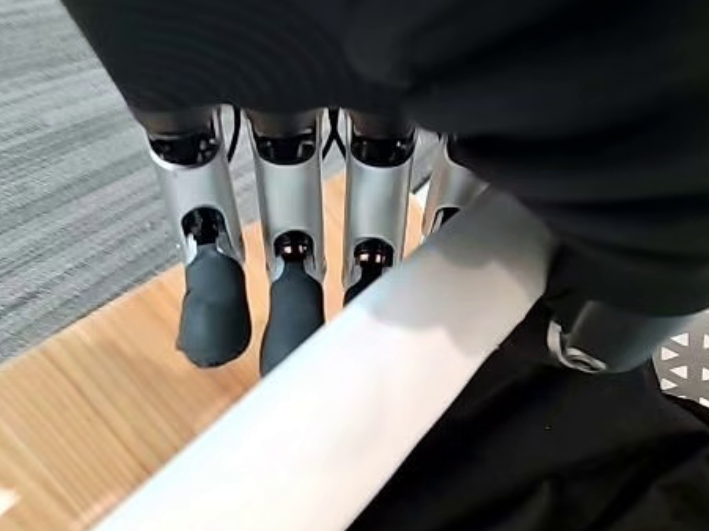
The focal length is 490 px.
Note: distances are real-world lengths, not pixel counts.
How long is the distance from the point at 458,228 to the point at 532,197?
1.07 inches

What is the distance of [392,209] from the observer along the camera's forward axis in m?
0.132

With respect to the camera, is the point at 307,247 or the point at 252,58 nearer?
the point at 252,58

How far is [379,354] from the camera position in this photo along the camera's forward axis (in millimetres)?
77

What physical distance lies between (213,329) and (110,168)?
777 mm

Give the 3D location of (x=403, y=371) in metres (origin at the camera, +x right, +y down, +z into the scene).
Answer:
(0.008, 0.017, 0.077)

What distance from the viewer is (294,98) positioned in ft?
0.269

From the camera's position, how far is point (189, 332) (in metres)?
0.110

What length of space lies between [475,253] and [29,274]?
0.708 metres

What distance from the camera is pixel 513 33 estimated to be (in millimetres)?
52

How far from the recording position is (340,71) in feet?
0.247

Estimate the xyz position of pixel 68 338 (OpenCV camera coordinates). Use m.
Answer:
(-0.119, 0.031, 0.202)

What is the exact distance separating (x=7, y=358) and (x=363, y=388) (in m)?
0.654

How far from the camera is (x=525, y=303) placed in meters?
0.088

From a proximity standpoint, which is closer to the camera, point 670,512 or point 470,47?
point 470,47

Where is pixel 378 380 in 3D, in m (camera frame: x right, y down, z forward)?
(0.004, 0.018, 0.075)

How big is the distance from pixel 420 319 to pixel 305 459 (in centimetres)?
2.9

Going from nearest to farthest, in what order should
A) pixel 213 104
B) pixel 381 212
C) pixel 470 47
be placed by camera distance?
pixel 470 47 → pixel 213 104 → pixel 381 212

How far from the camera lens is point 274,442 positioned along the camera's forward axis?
0.069 metres

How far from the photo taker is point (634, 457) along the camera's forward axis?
15.1cm

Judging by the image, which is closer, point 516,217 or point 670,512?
point 516,217

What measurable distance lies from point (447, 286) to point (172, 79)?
5.5 centimetres

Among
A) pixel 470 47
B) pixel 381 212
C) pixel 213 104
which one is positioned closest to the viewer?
pixel 470 47
